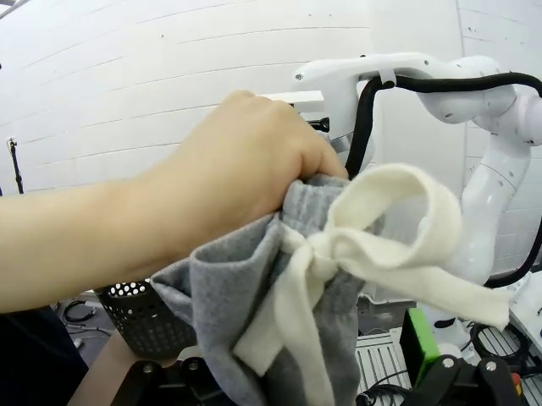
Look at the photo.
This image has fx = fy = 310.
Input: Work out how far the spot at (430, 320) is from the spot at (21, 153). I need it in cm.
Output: 269.4 cm
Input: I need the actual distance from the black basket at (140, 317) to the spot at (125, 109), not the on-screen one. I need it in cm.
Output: 155.9 cm
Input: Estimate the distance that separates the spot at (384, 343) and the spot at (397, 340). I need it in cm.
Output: 4.1 cm
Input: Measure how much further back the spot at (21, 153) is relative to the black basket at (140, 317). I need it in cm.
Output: 126.0 cm
